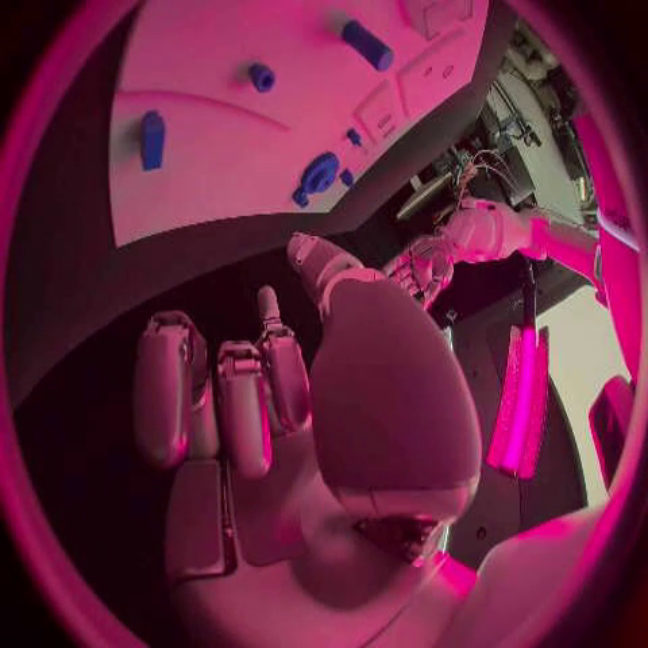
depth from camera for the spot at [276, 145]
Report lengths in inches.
Approximately 5.9 inches
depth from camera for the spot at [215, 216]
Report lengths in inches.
Approximately 7.2 inches
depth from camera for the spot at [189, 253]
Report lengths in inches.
Approximately 8.0 inches
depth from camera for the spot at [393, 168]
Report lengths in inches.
Approximately 15.0 inches
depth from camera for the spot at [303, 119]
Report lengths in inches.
Approximately 5.4 inches
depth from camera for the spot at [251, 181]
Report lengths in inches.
Approximately 6.9 inches
